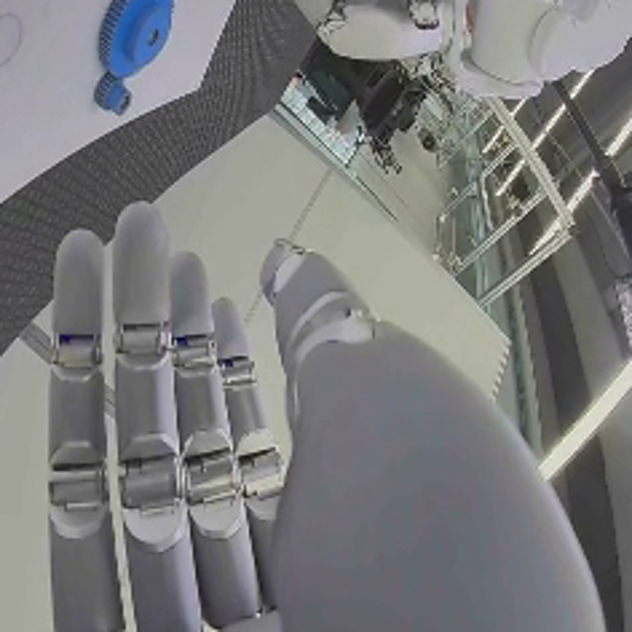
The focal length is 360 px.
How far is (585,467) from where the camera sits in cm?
198.4

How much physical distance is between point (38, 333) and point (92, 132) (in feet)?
2.00

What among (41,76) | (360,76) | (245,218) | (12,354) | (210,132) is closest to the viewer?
(41,76)

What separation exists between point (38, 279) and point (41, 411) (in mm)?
527

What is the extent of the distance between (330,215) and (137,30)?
1.14m

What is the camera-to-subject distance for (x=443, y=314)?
1.37 m

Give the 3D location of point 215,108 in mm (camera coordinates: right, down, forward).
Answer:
(-130, -222, 448)

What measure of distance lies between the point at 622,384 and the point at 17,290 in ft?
6.77

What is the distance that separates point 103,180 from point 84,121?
86 mm

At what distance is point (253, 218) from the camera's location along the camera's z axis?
1.24m

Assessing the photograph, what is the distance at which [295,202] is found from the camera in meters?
1.29

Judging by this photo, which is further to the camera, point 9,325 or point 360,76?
point 360,76

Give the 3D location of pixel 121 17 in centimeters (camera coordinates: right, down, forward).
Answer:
(-10.9, -14.1, 17.0)

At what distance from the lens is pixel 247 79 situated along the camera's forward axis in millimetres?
477

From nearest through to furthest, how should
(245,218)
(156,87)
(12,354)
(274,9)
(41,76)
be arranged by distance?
(41,76) → (156,87) → (274,9) → (12,354) → (245,218)

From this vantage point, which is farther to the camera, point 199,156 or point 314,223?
point 314,223

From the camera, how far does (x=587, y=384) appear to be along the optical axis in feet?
7.00

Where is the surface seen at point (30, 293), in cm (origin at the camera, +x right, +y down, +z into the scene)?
(-24.6, -2.5, 26.0)

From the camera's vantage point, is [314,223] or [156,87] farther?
[314,223]

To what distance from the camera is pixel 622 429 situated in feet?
6.00

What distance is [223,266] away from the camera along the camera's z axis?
3.856ft

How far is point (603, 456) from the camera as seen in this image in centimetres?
190.9

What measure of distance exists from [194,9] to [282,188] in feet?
3.40
